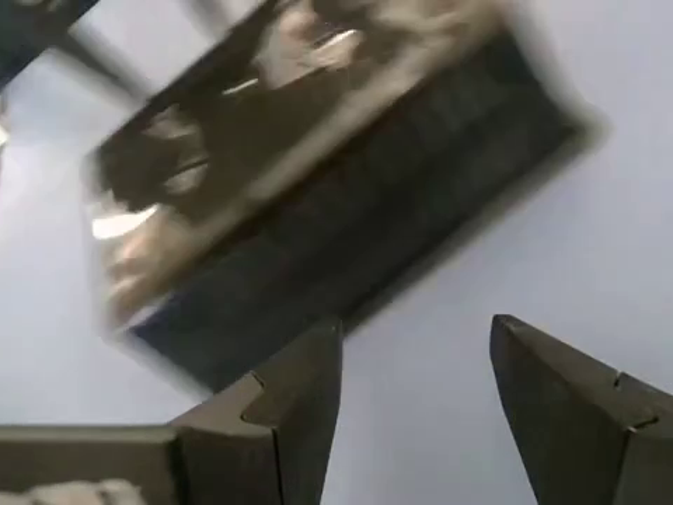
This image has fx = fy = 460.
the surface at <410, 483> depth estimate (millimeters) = 127
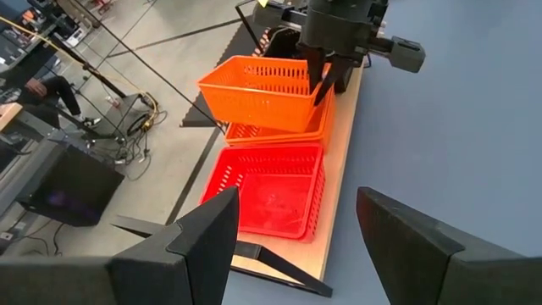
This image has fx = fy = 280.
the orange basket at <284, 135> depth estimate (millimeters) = 350
